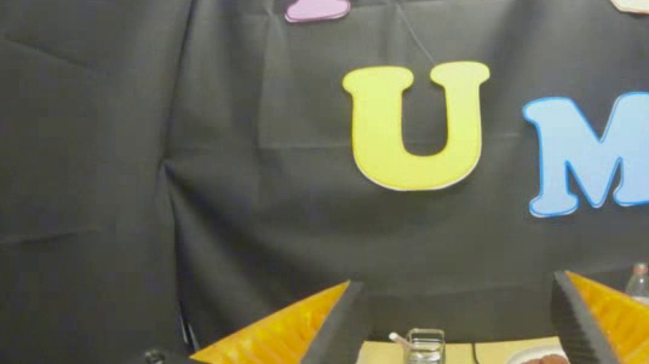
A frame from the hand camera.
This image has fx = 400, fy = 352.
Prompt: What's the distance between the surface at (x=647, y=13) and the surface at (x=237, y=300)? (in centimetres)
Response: 146.5 cm

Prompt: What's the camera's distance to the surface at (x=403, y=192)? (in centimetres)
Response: 89.4 cm

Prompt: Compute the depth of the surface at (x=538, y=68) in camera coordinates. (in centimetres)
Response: 80.6 cm

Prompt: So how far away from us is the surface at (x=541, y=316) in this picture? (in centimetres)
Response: 78.3 cm

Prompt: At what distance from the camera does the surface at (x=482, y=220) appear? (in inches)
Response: 33.1 in

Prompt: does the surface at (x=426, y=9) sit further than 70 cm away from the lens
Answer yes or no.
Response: yes

